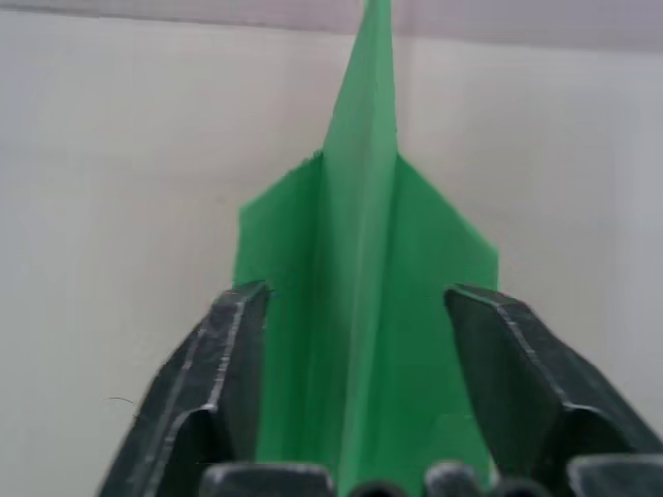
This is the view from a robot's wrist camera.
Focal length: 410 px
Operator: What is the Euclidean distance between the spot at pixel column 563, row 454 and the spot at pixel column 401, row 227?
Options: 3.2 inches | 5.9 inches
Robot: 3.2 inches
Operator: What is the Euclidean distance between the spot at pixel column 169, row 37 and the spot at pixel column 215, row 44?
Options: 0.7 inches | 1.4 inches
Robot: 0.7 inches
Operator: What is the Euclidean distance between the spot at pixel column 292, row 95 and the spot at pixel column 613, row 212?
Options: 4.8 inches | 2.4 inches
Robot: 4.8 inches
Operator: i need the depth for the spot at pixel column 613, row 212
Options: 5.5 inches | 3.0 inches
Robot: 5.5 inches
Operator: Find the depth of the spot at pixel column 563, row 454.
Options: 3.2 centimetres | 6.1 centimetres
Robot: 6.1 centimetres
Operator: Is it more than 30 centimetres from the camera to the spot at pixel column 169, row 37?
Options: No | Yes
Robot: No
